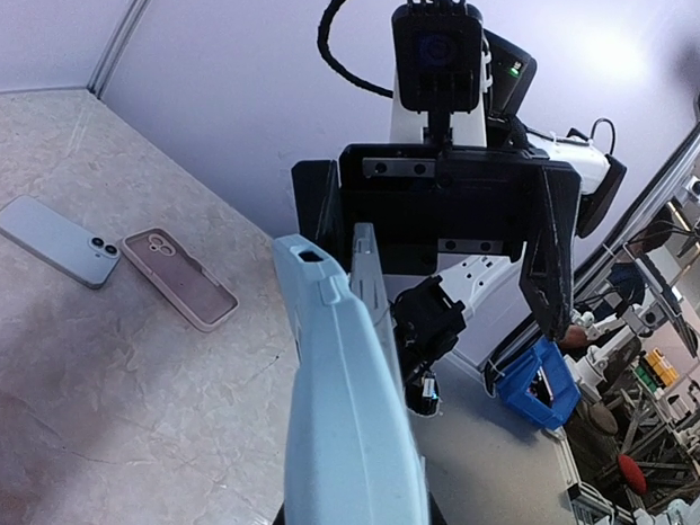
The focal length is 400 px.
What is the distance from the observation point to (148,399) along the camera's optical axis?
298 mm

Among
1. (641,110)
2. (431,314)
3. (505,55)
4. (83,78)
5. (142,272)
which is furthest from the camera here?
(83,78)

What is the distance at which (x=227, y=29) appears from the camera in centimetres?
62.6

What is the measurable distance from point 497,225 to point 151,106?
0.76 meters

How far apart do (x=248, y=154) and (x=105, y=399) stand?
534 millimetres

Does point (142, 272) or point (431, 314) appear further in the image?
point (431, 314)

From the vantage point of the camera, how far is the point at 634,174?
0.59m

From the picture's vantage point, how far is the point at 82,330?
29.8 centimetres

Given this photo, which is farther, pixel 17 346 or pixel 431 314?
pixel 431 314

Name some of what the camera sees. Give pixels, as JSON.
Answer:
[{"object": "case", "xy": [351, 417]}]

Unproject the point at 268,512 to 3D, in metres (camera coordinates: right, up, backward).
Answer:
(-0.068, -0.208, -0.284)

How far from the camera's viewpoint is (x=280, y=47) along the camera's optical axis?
0.63 metres

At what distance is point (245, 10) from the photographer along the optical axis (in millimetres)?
608

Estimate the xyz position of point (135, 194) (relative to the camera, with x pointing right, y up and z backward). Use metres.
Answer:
(-0.301, 0.095, -0.500)

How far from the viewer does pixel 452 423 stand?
1.835 ft

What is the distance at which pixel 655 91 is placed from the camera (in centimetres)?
53.1

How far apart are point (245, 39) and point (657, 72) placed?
0.76 metres

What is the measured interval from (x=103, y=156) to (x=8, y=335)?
0.37 metres
